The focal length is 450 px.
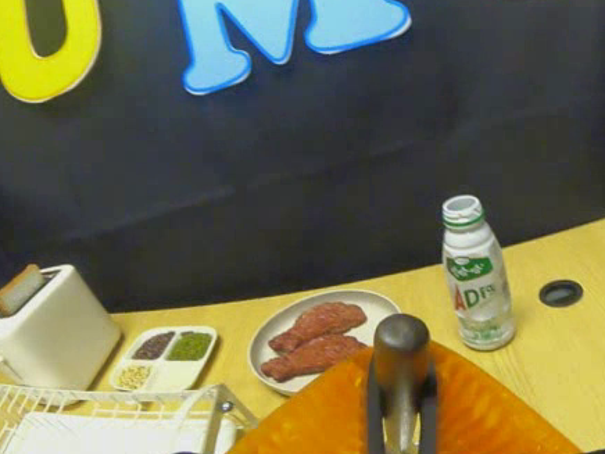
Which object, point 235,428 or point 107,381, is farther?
point 107,381

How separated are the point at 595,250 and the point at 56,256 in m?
0.944

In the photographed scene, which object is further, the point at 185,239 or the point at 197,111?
the point at 185,239

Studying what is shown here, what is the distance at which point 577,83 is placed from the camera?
1.741 feet

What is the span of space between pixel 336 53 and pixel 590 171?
1.440 feet

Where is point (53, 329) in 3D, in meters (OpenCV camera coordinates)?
(-0.367, 0.178, 0.574)

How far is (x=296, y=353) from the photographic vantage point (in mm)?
528

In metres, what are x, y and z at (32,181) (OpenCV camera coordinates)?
(-0.527, -0.076, 0.762)

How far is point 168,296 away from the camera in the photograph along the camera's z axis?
829 millimetres

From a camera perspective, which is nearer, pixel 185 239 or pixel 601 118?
pixel 601 118

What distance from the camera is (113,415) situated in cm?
52.4

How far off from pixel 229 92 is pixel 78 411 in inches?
22.97

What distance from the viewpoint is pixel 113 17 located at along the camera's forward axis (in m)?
0.610

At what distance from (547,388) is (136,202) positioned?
0.675 metres

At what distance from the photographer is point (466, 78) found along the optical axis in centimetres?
56.4

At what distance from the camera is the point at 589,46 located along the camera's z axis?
1.641 feet

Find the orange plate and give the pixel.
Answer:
(489, 422)

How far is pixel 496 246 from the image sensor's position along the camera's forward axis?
0.383 meters
